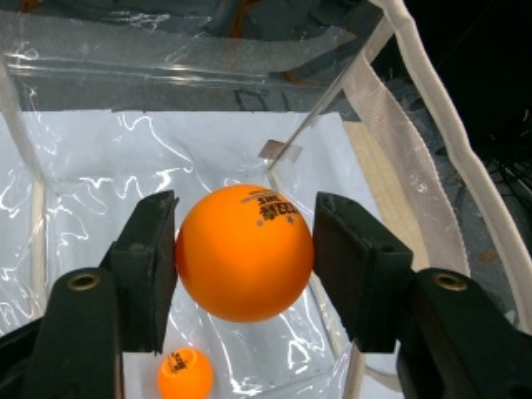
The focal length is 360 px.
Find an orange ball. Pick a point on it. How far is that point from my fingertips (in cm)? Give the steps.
Where the fingertips would meet: at (243, 220), depth: about 11.2 cm
Orange ball: at (243, 251), depth: about 7.7 cm
Forward = object depth - fingertip depth = 7.7 - 11.2 = -3.5 cm
Right of the fingertips: about -0.3 cm
Down from the fingertips: about 0.5 cm
Total distance = sqrt(forward^2 + right^2 + down^2) = sqrt((-3.5)^2 + (-0.3)^2 + 0.5^2) = 3.5 cm
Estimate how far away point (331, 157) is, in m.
0.420
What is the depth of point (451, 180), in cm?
19.7
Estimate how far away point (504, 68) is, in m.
1.135
